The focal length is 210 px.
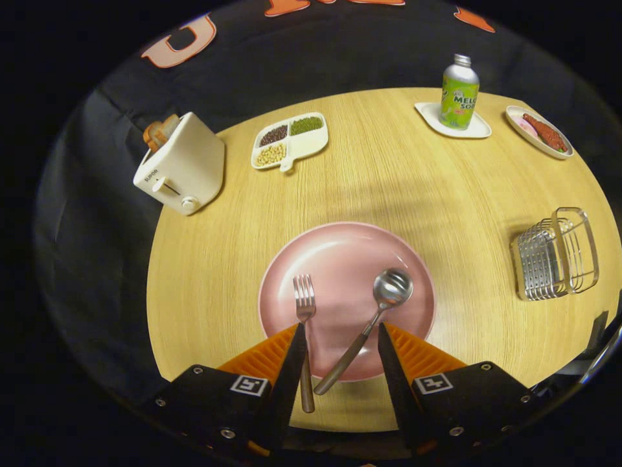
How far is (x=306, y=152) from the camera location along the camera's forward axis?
0.353 meters

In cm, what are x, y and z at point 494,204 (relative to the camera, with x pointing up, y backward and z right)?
(5.2, -21.4, 25.4)

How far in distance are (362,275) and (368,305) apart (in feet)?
0.137

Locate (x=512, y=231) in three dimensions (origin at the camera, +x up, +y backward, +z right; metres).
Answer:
(0.007, -0.190, 0.268)

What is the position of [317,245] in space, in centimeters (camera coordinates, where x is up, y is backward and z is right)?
(-1.8, -27.2, 0.8)

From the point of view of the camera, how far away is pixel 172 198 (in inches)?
13.22

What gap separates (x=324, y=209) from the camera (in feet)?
1.015

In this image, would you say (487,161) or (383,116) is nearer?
(487,161)

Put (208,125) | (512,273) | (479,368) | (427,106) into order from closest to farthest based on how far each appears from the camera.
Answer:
(479,368), (512,273), (427,106), (208,125)

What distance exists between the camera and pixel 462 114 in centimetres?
23.8

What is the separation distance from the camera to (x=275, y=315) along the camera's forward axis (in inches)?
9.71

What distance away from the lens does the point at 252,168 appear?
40.6 cm

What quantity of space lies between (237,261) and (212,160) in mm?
250

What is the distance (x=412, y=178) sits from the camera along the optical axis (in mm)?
278

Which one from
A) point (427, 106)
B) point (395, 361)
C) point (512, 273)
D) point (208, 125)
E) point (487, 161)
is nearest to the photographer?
point (395, 361)

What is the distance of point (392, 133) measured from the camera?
1.076ft

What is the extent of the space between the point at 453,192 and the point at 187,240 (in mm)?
481

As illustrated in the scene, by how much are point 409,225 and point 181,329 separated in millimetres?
448

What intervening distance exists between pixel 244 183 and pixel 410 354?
40.4cm

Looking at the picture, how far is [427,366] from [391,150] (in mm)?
344

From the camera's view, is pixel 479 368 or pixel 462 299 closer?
pixel 479 368

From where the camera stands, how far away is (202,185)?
353 mm
